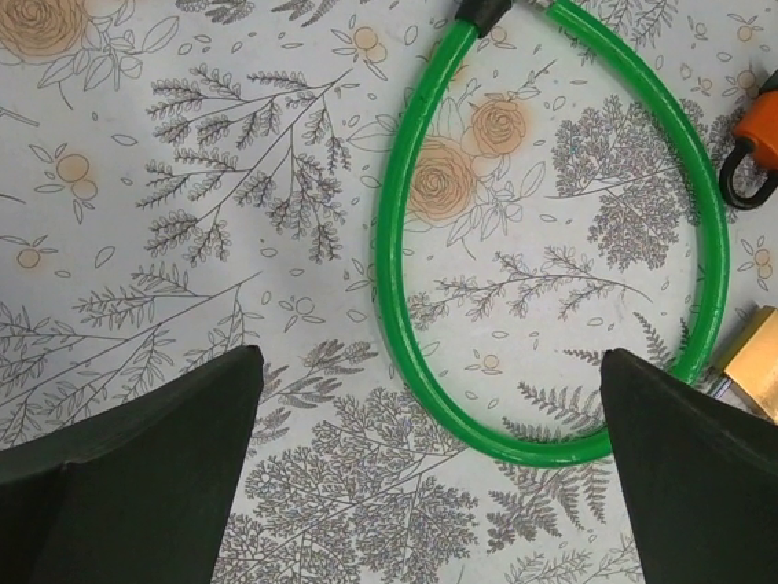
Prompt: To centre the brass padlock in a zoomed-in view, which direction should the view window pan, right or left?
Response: Right.

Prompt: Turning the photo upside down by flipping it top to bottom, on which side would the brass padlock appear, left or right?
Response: Right.

